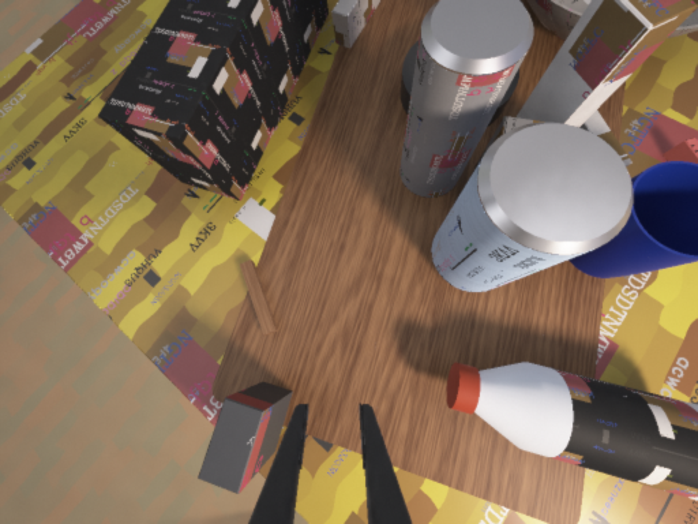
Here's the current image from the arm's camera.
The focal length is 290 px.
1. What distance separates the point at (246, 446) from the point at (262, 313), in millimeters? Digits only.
99
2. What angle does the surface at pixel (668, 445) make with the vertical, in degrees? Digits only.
88
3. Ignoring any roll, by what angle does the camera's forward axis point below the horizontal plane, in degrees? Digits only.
75
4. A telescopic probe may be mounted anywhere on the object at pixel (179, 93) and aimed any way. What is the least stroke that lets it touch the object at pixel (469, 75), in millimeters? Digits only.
133
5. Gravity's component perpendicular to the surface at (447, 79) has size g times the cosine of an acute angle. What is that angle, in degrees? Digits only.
90
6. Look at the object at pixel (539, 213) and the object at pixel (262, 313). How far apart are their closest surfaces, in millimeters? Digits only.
141
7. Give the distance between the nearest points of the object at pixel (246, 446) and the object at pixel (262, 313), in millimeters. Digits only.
36
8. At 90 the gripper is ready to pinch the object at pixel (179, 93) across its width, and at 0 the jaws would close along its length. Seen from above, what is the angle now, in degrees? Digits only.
71
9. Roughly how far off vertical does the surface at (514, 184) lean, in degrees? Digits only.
90
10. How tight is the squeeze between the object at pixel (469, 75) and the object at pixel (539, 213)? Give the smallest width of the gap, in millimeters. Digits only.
24
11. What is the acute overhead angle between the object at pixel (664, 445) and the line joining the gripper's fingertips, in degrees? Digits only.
13
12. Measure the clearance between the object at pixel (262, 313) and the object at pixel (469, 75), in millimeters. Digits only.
152
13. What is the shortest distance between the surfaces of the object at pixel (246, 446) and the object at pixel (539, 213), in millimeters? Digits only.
151
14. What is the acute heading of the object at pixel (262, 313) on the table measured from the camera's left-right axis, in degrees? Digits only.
66
